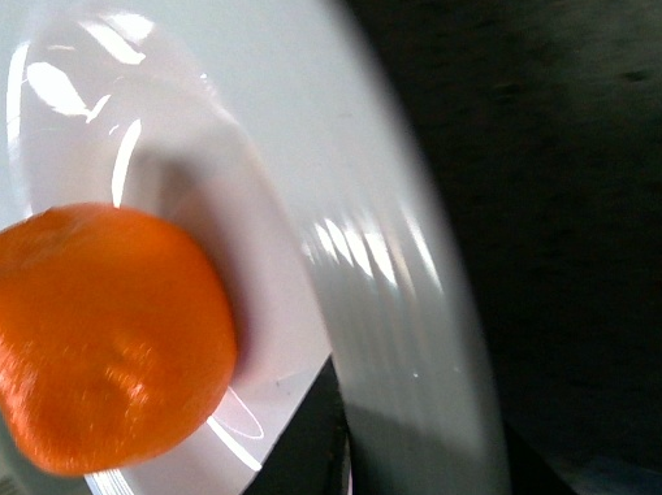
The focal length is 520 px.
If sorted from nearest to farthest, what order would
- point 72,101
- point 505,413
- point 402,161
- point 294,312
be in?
point 402,161, point 505,413, point 294,312, point 72,101

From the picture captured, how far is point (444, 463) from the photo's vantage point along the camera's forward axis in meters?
0.07

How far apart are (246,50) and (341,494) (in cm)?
6.4

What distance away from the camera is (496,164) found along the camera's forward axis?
8.1 cm

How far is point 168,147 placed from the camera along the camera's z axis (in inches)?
5.39

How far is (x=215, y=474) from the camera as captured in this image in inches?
6.80

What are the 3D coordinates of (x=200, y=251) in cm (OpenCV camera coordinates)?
(-3.5, 0.1, 14.1)

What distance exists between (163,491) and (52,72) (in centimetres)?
13.9

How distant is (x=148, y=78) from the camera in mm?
126

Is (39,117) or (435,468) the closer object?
(435,468)

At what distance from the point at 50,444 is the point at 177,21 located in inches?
3.67

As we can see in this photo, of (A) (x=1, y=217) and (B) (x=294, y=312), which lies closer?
(B) (x=294, y=312)

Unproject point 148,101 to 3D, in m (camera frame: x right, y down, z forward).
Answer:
(-0.047, -0.037, 0.133)

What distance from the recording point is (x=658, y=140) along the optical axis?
65 mm

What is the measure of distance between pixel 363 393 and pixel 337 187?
2.9 cm

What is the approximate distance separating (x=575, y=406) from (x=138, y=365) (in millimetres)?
88

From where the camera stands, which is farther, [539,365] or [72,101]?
[72,101]

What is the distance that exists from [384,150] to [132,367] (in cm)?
8.4

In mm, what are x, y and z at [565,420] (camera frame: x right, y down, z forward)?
(42, 31, 92)

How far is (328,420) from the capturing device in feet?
0.25

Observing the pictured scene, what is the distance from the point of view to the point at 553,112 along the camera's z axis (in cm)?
7.2

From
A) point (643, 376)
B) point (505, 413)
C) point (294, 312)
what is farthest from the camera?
point (294, 312)

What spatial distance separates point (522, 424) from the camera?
0.323 ft
